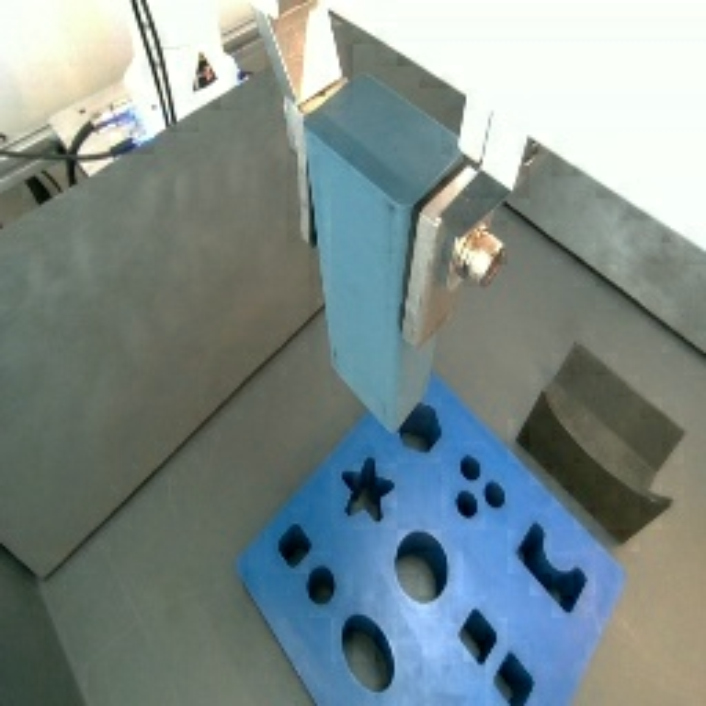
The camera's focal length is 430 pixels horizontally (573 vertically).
What is the distance between the camera and point x=624, y=434? Answer: 455 millimetres
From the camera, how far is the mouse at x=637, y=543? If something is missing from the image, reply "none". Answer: none
Camera-to-point x=39, y=59 range? Answer: 724 millimetres
Can you see the block? Return a boolean. Answer: True
At which pixel can you see any board, and how far away, in mm? If something is missing from the image, reply "none". Answer: x=428, y=566, 390 millimetres
